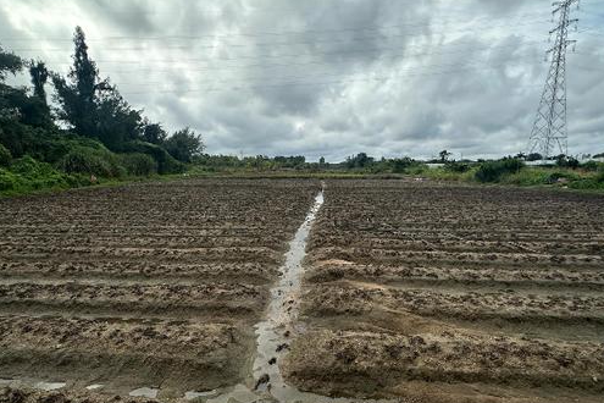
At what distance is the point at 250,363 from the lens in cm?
471

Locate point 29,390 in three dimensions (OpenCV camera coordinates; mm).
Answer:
(-3141, 2185, 3910)

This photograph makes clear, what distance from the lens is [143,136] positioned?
68733 mm

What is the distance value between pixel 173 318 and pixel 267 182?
3688 cm

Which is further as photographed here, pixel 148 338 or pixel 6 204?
pixel 6 204

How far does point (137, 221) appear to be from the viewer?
14.5 metres

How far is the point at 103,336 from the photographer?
506cm

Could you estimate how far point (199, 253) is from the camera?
9709 mm

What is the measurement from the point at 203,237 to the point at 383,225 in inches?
273

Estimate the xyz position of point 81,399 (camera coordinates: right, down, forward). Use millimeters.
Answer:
(-2436, 2195, 3726)

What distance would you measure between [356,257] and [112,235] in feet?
27.0

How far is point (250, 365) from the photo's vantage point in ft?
15.3

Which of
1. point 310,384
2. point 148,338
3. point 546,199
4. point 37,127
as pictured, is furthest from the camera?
point 37,127

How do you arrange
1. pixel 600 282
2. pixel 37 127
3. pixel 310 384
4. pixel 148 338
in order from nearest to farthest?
pixel 310 384, pixel 148 338, pixel 600 282, pixel 37 127

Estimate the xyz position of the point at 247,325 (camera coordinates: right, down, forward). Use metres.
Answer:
(-0.92, 2.08, 5.74)

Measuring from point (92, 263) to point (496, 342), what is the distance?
347 inches

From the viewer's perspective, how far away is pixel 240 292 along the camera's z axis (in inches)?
272

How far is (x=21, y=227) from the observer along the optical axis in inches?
502

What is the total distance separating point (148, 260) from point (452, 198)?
21336 millimetres

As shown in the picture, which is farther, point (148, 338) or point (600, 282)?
point (600, 282)

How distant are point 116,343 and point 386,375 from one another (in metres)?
3.76

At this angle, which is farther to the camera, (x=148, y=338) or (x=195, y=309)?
(x=195, y=309)

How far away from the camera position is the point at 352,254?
9.50m
